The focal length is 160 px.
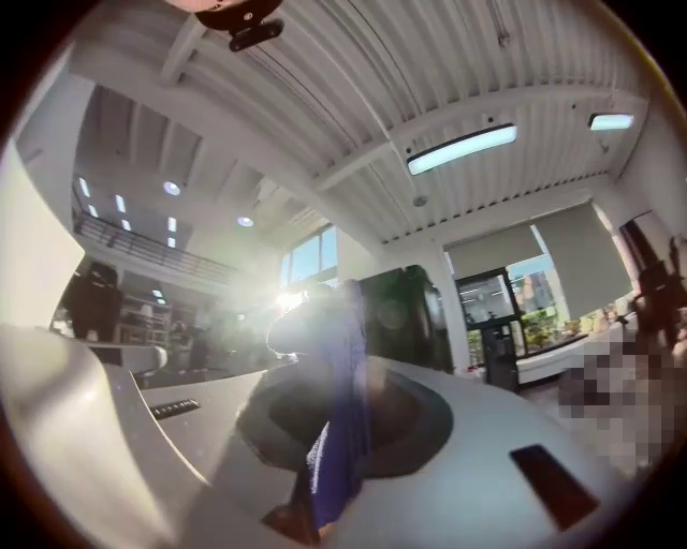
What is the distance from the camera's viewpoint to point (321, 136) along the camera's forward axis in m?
1.358

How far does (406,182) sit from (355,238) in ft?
3.838

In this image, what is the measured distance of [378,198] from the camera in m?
2.224

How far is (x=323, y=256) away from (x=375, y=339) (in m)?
5.100

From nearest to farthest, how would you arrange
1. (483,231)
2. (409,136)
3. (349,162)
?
(409,136)
(349,162)
(483,231)

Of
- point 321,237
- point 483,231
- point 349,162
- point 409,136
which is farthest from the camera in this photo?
point 321,237

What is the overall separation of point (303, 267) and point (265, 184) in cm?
307.0

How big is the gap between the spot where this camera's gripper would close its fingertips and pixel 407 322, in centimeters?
18.2

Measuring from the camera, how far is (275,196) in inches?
191.99

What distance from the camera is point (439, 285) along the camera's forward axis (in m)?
2.589

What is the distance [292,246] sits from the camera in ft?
22.898

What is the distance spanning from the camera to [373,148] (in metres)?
1.349

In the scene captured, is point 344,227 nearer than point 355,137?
No

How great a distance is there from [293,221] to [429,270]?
15.833 feet

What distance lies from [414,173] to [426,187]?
2.504 ft

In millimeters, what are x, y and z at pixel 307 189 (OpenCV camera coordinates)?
(-470, -1003, 1696)

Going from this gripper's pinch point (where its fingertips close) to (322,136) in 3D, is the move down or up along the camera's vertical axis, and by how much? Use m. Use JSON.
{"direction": "up", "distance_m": 1.502}

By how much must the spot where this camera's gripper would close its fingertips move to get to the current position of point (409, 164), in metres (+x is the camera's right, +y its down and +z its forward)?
(0.596, -1.143, 1.230)

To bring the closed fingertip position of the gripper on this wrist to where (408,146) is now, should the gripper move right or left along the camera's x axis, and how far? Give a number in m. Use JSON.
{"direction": "right", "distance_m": 0.667}

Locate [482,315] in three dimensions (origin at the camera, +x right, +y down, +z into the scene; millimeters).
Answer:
(2218, 647, 2210)

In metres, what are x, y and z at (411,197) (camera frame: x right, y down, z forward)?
(0.941, -1.184, 2.201)

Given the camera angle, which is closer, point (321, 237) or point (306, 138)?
point (306, 138)

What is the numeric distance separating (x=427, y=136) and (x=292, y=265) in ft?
19.583

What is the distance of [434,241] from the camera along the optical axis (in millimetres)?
2826

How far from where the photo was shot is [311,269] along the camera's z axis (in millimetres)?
5438

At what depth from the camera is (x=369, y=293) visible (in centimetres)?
34.2

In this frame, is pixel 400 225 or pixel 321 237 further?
pixel 321 237
